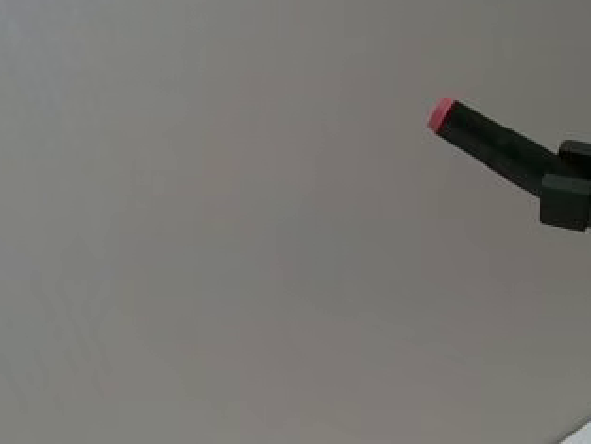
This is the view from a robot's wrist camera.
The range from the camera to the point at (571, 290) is 42.9cm.
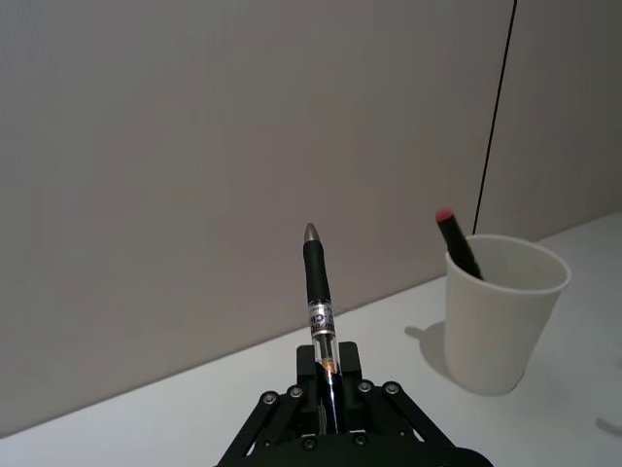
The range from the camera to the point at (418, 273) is 46.9cm.
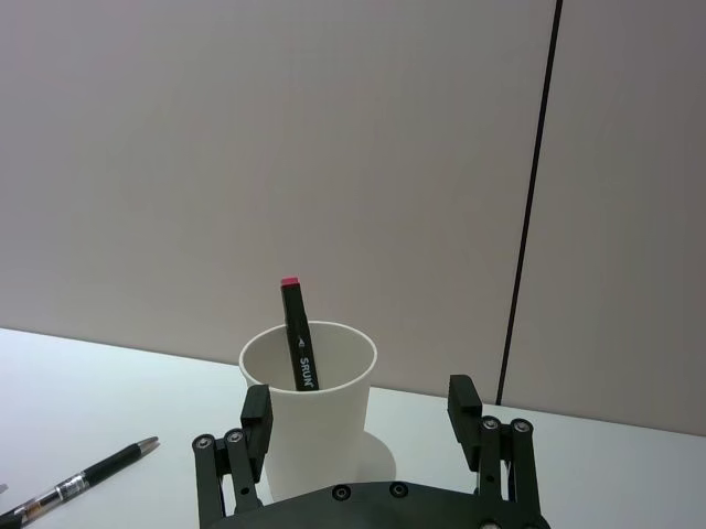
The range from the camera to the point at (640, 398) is 39.2cm.
